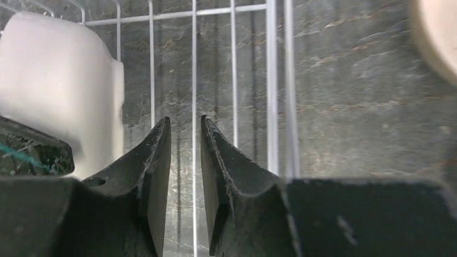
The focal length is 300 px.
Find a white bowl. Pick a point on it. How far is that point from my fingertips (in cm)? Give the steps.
Where the fingertips would meet: at (185, 124), depth ≈ 15.0 cm
White bowl: at (56, 90), depth ≈ 12.9 cm
Forward = object depth - fingertip depth = 12.9 - 15.0 = -2.1 cm
Right of the fingertips ≈ -5.5 cm
Down from the fingertips ≈ -1.7 cm
Straight-line distance = √(forward² + right² + down²) = √((-2.1)² + (-5.5)² + (-1.7)²) = 6.1 cm
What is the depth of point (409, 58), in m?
0.195
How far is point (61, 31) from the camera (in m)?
0.144
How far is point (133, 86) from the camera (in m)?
0.254
